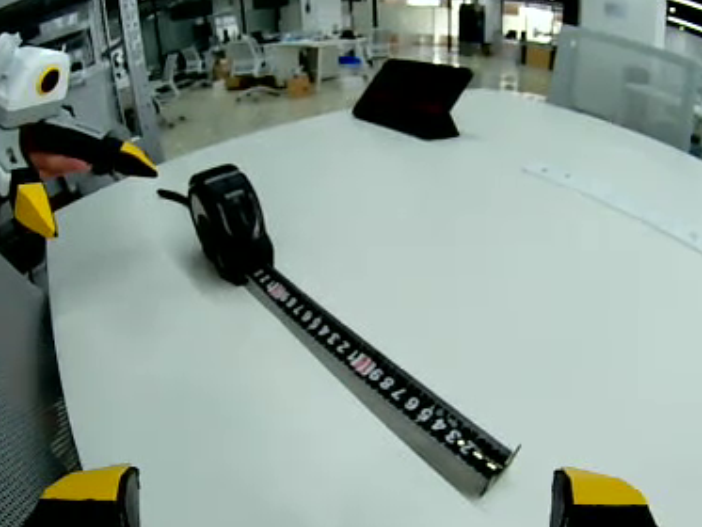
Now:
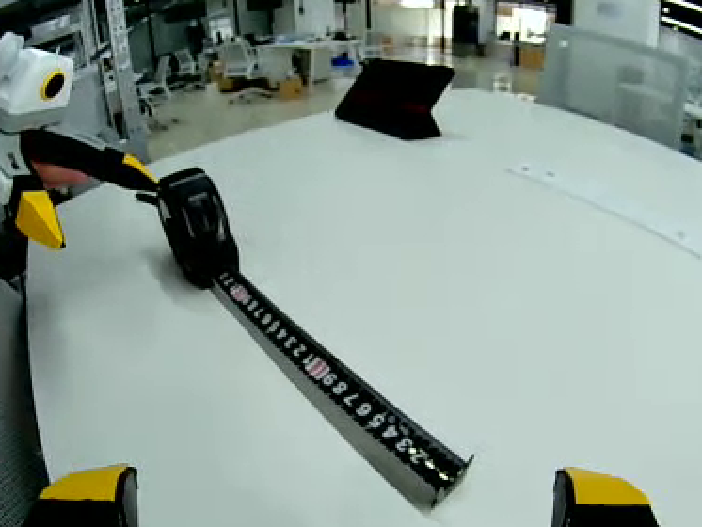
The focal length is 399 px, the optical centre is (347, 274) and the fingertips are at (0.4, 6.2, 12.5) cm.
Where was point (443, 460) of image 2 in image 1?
[490, 450]
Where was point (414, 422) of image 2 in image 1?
[462, 415]
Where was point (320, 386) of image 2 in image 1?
[367, 382]
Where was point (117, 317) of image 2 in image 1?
[145, 313]
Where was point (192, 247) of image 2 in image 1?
[227, 244]
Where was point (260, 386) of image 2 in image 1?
[297, 382]
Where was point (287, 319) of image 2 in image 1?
[329, 315]
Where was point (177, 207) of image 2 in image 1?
[213, 204]
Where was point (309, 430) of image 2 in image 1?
[346, 425]
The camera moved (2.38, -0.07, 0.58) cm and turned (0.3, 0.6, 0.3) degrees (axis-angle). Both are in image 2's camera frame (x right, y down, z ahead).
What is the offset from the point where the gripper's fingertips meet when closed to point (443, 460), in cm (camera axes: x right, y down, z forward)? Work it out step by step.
Match in image 1: (490, 450)
Lens distortion: too large to triangulate
Depth: about 16.9 cm
Right of the camera: about 4.5 cm
Down from the camera: about 8.8 cm
Offset = (right, down, depth) - fingertips = (4.5, 8.8, 16.9) - (0.4, 6.2, 12.5) = (4.1, 2.6, 4.4) cm
Between the fingers? no
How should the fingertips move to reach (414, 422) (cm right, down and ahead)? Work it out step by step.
Match in image 1: (462, 415)
Lens distortion: too large to triangulate
Depth: about 18.9 cm
Right of the camera: about 3.4 cm
Down from the camera: about 7.5 cm
Offset = (right, down, depth) - fingertips = (3.4, 7.5, 18.9) - (0.4, 6.2, 12.5) = (3.0, 1.3, 6.4) cm
Between the fingers? no
